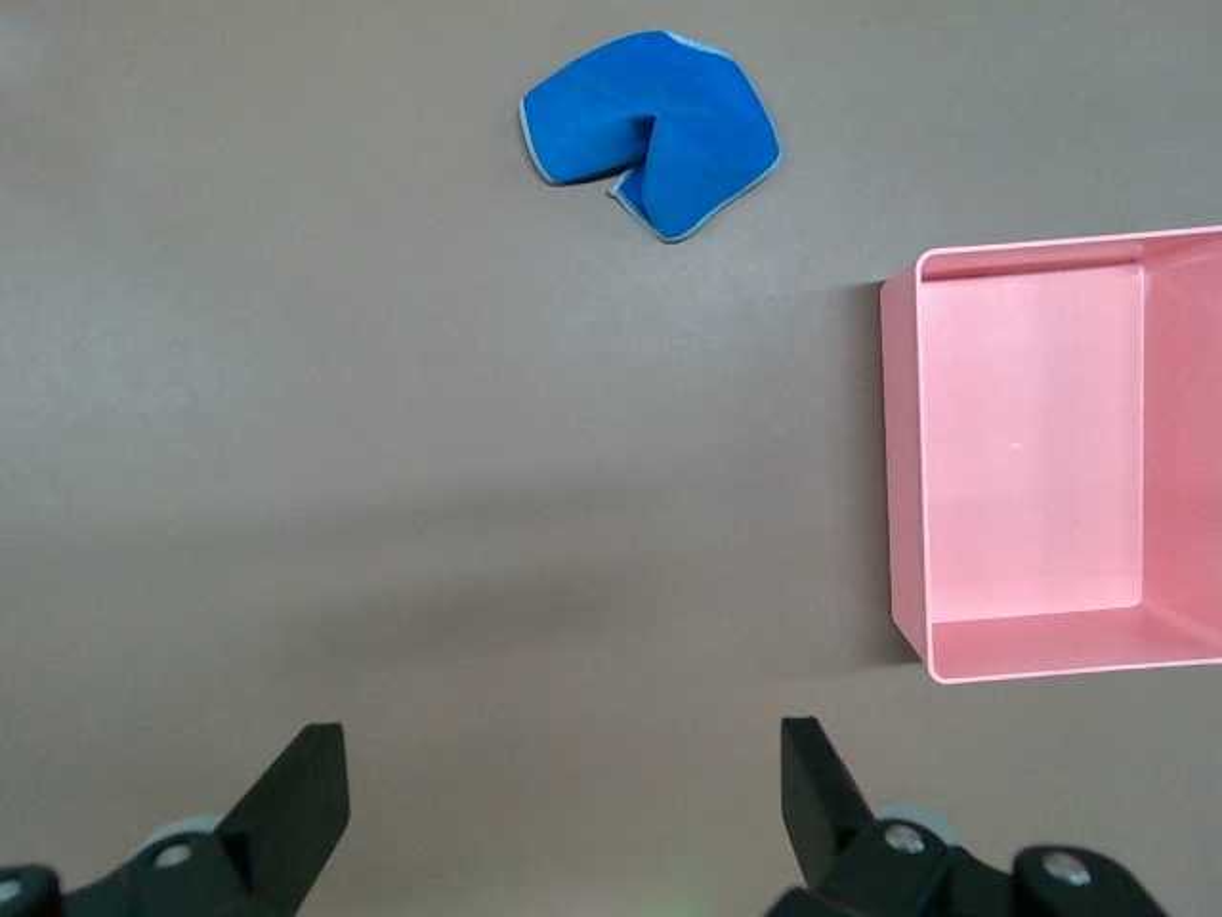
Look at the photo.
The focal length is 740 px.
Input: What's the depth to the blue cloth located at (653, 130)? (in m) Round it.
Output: Roughly 0.56 metres from the viewpoint.
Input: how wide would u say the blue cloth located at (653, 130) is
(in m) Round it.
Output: 0.16 metres or so.
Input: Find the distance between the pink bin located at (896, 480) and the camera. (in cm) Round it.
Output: Around 61 centimetres.
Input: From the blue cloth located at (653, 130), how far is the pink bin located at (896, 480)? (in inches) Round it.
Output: 13 inches or so.
